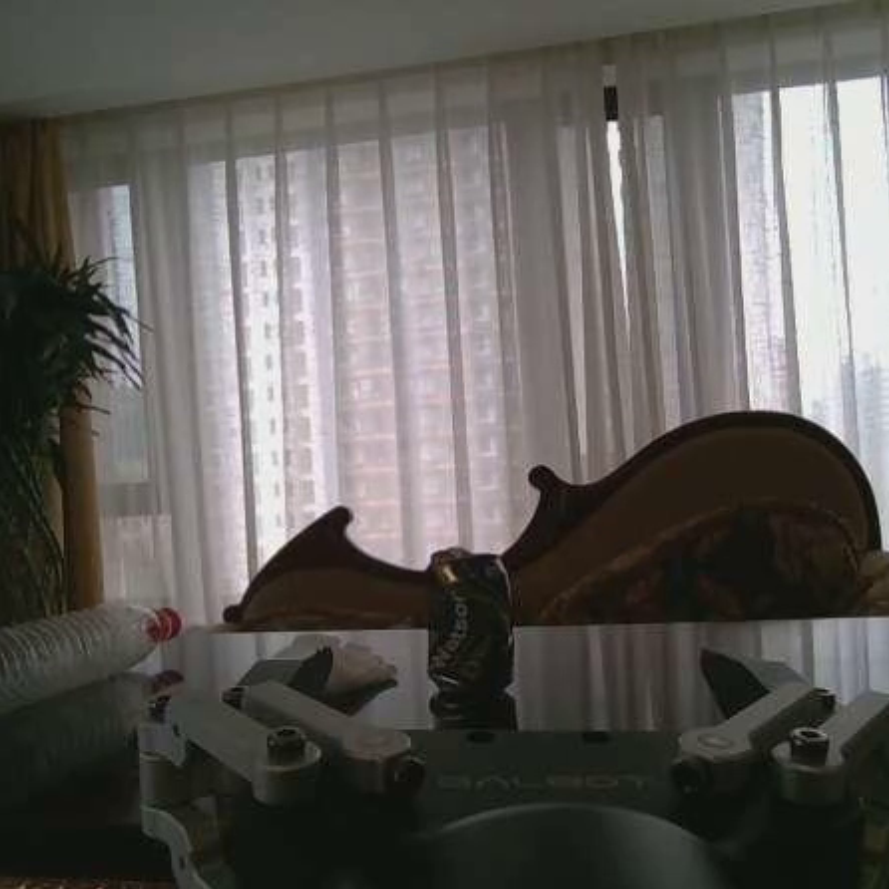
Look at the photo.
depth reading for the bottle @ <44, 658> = 580 millimeters
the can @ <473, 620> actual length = 95 millimeters
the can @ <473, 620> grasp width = 60 millimeters
